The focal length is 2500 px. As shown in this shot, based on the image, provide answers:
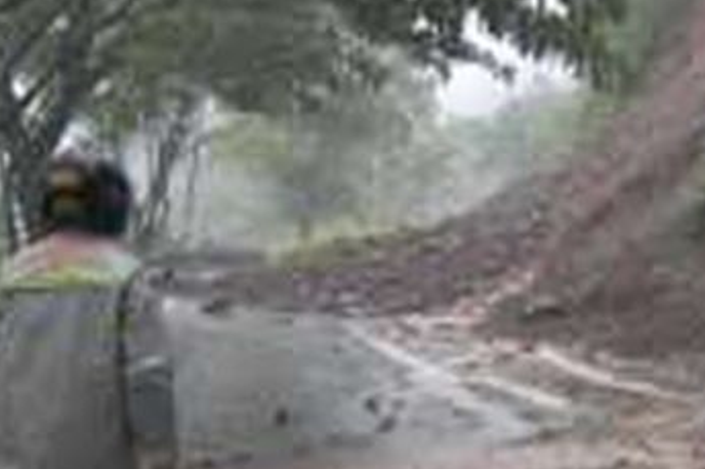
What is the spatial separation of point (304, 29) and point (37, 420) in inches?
1299

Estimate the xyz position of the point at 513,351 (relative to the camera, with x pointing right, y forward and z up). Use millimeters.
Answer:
(1887, 29226, -1371)

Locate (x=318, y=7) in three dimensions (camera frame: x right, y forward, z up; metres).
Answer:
(-0.50, 37.51, 3.40)

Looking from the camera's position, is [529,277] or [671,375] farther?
[529,277]

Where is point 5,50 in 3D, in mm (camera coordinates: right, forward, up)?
(-5019, 36540, 2665)

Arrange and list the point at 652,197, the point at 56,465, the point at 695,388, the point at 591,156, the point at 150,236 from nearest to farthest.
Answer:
the point at 56,465, the point at 695,388, the point at 652,197, the point at 591,156, the point at 150,236

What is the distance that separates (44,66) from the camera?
4026 cm

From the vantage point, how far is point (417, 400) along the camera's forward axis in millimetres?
22328

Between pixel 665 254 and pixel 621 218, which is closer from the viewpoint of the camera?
pixel 665 254

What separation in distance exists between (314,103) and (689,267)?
1383 cm

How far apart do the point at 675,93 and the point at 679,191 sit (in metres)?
12.7

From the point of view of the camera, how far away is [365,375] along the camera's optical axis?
85.9ft

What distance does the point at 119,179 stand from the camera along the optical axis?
8.43m

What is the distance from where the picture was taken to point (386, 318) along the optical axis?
42164 millimetres

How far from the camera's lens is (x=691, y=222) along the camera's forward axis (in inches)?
1319

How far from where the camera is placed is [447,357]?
2866 centimetres

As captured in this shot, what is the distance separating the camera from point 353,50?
4298cm

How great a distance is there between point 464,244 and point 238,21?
13110 millimetres

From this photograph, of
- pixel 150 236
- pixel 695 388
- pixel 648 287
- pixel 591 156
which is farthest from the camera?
pixel 150 236

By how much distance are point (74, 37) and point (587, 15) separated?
1209 centimetres

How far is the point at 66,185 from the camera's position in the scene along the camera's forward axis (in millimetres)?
8321

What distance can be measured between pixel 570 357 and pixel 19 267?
19.6 m

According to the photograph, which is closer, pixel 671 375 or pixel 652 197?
pixel 671 375
